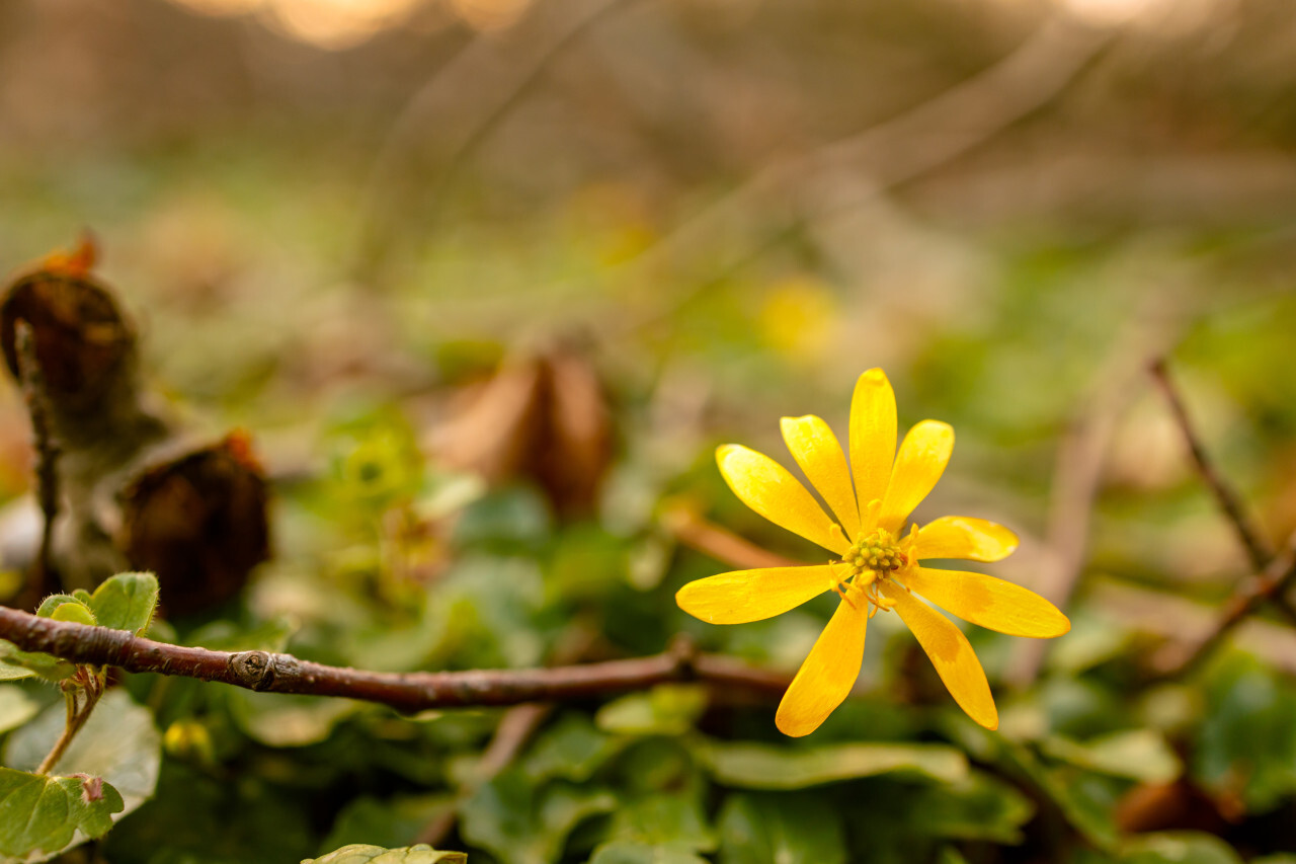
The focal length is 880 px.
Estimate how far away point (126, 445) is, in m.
0.103
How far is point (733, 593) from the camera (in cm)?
7.9
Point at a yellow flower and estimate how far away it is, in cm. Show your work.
Pixel: (870, 555)
Edges: (722, 447), (998, 715)
Apparent size = √((998 - 722)² + (715 - 447)²) = 385 px
True size ≈ 3.6 cm
Distance = focal length · true size / apparent size = 880 · 3.6 / 385 = 8.2 cm
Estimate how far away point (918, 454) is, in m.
0.083
